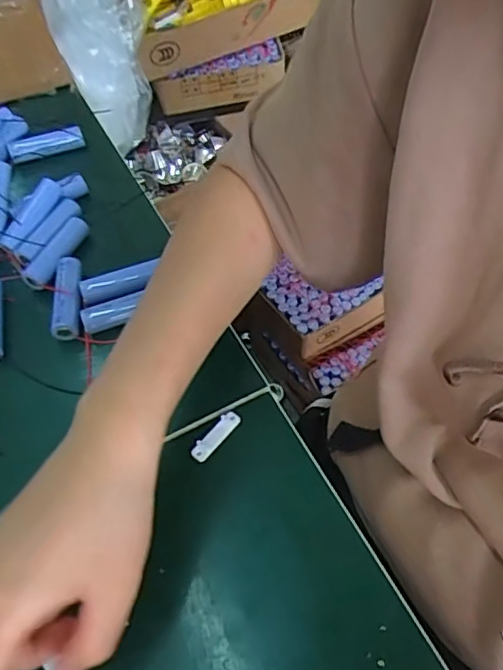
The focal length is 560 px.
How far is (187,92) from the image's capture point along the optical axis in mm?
911

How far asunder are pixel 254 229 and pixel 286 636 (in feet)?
0.736

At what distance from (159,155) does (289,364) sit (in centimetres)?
44.1

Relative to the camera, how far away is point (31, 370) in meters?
0.397

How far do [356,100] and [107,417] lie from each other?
18.3 cm

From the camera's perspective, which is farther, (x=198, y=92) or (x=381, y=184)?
(x=198, y=92)

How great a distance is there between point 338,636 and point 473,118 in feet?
0.823

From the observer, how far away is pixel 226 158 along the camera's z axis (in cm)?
34.9

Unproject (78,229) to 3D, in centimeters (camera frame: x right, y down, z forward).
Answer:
(-13.5, -8.3, 45.7)

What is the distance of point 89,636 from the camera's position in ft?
0.833

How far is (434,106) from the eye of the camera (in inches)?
7.89

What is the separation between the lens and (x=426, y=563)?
352 millimetres

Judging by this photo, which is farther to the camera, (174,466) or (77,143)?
(77,143)

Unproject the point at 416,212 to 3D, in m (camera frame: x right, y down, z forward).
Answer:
(0.070, -0.052, 0.234)

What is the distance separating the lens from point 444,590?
1.121ft

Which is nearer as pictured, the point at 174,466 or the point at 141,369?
the point at 141,369

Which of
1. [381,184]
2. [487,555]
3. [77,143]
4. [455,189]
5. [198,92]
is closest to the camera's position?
[455,189]

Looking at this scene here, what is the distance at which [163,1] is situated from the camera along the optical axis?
0.926 m

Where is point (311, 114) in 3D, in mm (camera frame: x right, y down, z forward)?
(30, -110, 280)

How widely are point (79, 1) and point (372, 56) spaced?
2.239 feet

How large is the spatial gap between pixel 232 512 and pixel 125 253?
0.859 ft

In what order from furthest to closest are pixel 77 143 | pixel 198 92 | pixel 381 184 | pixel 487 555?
1. pixel 198 92
2. pixel 77 143
3. pixel 487 555
4. pixel 381 184

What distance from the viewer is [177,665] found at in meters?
0.285
